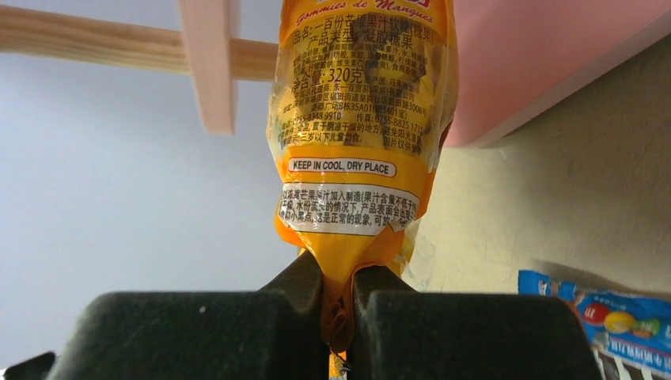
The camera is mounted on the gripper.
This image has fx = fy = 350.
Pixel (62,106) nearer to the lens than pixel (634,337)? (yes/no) No.
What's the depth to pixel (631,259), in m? 0.16 metres.
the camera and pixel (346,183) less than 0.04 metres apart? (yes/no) No.
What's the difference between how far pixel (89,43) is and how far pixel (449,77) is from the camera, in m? 0.11 metres.
